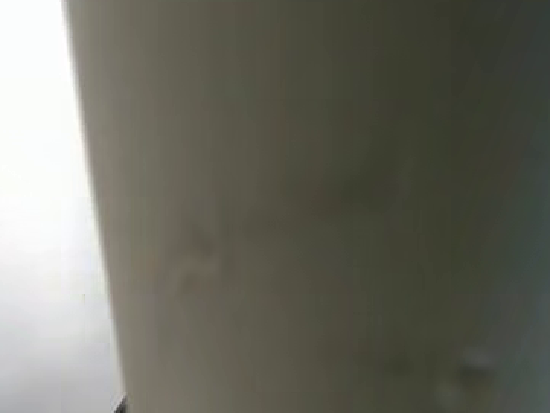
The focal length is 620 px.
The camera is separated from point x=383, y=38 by 5 centimeters.
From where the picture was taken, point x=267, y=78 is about 5 centimeters away.
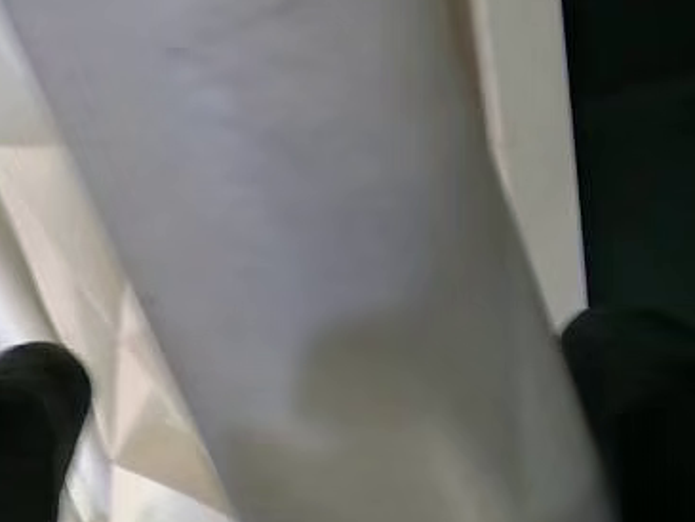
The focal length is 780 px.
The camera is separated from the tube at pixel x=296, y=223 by 6 centimeters.
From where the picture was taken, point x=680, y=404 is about 8 centimeters away.
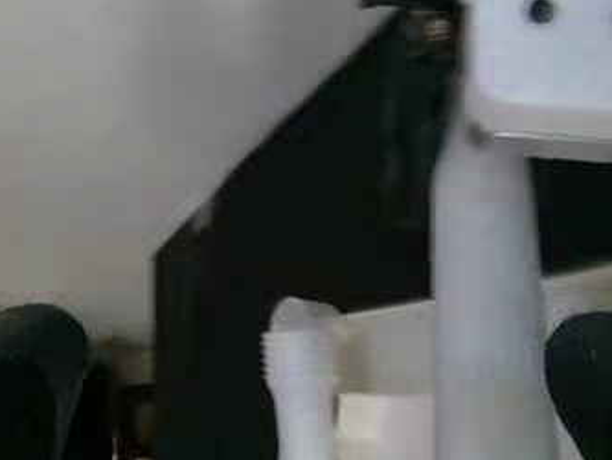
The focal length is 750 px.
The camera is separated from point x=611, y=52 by 15 centimeters.
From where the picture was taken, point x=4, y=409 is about 7 centimeters away.
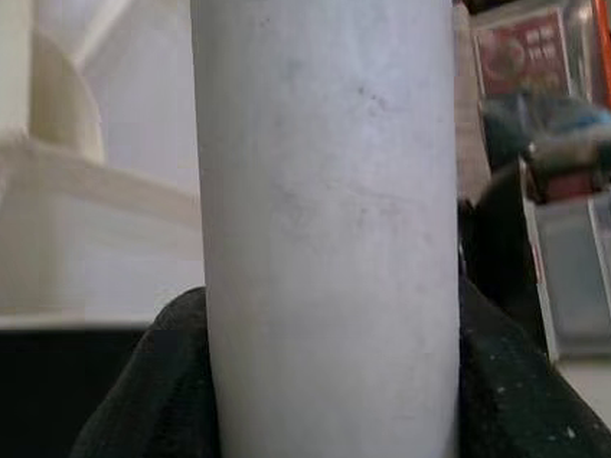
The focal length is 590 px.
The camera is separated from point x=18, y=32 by 16 centimeters.
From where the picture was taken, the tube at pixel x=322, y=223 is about 6 centimeters away.
